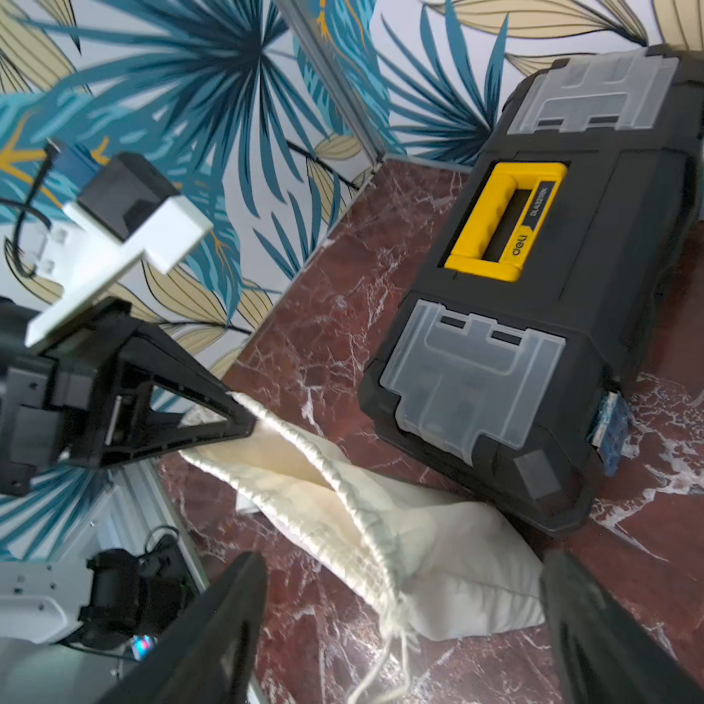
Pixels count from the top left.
The lateral move that lines the hand up with the labelled toolbox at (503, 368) is 0.07 m to the right.
Measured from the camera, the labelled toolbox is 0.29 m away.
I need to move sideways to line up with the bag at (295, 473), and the move is 0.06 m to the left.
